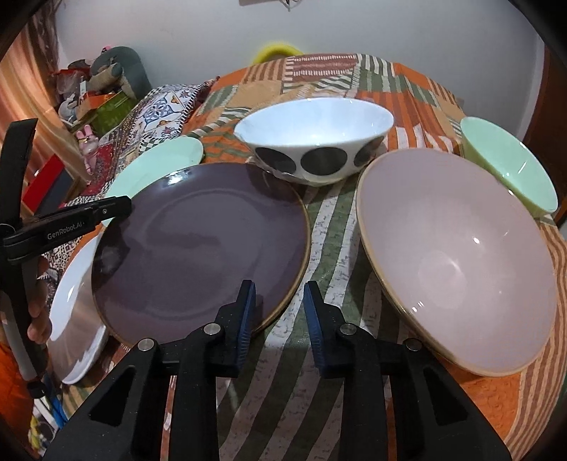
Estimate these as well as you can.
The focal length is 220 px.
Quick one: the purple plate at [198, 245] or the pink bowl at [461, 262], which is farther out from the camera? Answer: The purple plate
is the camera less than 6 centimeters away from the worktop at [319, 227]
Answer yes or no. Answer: No
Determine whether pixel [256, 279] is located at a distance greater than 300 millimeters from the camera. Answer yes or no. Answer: No
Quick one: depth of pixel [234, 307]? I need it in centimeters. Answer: Roughly 9.2 centimeters
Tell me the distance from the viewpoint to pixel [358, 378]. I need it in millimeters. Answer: Roughly 52 millimeters
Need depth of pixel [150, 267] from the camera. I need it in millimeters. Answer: Roughly 161 millimeters
